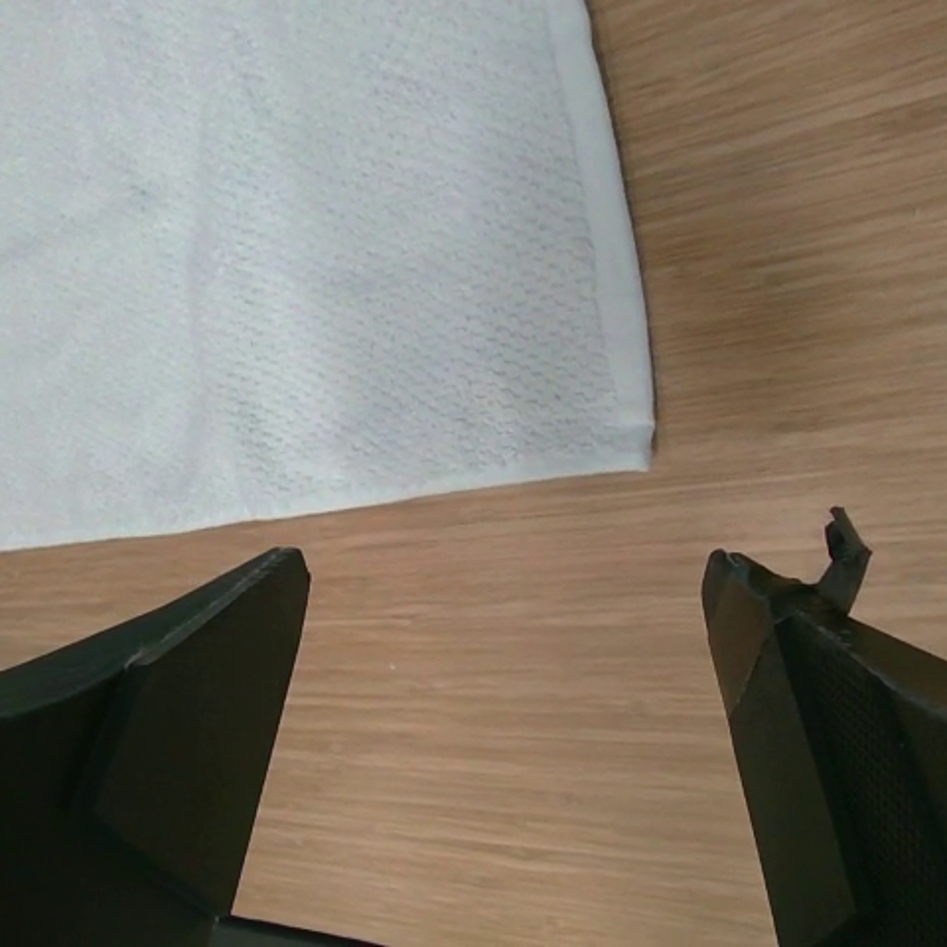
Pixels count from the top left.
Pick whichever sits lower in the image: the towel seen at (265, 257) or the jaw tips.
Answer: the jaw tips
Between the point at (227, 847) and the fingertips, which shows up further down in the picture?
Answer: the point at (227, 847)
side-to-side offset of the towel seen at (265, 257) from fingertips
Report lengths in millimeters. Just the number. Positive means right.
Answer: -81
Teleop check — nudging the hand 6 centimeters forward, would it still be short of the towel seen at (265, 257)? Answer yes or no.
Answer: yes
